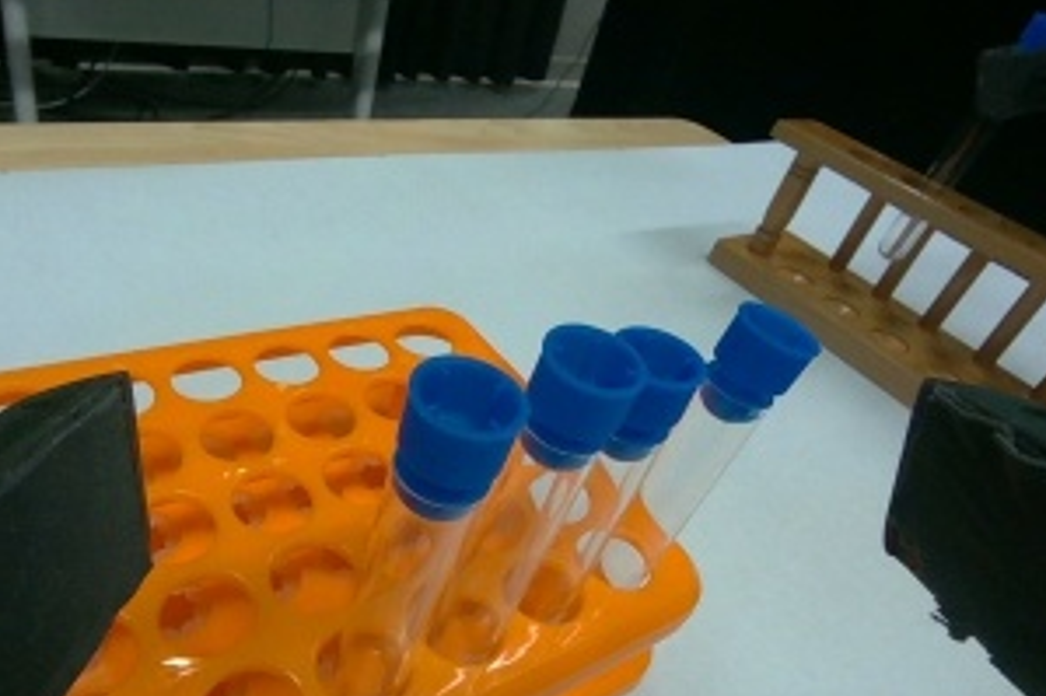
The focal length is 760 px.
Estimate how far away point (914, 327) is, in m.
0.397
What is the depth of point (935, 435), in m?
0.077
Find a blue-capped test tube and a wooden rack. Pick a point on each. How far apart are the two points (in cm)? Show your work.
Blue-capped test tube: pixel (463, 421), depth ~ 10.3 cm
Wooden rack: pixel (893, 341), depth ~ 38.2 cm
Offset across the image ~ 22.6 cm
Depth offset = 38.2 - 10.3 = 27.9 cm
Distance = sqrt(offset across the image**2 + depth offset**2) = sqrt(22.6**2 + 27.9**2) = 35.9 cm
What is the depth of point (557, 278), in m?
0.383
